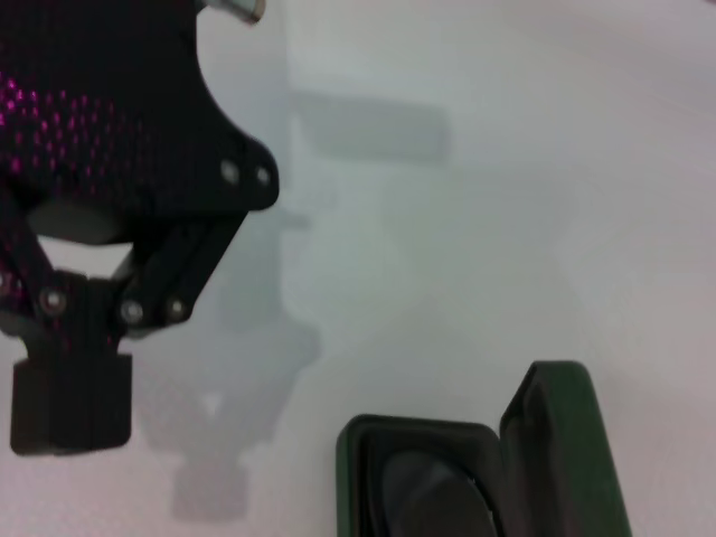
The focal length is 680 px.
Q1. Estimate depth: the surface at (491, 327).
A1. around 33.6 cm

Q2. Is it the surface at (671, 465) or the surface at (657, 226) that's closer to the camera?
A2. the surface at (671, 465)

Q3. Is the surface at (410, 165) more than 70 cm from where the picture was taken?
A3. no

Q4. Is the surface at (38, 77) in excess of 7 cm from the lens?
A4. yes

